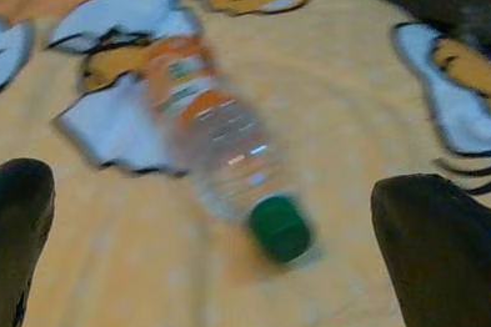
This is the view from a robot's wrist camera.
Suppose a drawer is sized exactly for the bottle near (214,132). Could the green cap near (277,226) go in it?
yes
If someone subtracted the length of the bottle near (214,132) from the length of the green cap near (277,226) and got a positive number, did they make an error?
yes
